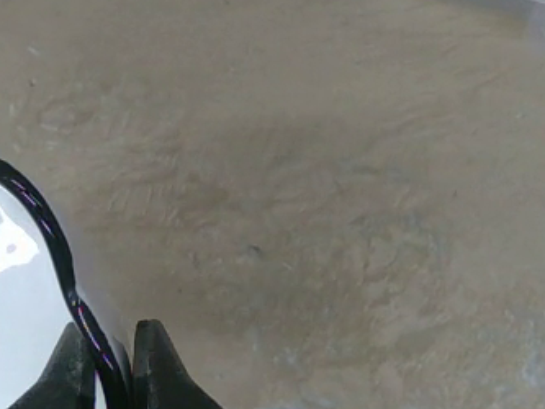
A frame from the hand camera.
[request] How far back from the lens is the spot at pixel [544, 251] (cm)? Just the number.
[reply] 26.8
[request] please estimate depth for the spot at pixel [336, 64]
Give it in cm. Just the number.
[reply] 27.8
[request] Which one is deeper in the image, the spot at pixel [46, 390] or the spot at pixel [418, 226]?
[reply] spot at pixel [418, 226]
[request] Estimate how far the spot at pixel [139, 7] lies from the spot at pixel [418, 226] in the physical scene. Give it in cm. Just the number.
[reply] 13.6
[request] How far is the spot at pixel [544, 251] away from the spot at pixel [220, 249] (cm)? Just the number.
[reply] 11.2
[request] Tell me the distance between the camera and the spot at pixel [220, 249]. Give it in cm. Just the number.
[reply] 27.5
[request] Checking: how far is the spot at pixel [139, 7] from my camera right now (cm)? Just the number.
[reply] 28.5
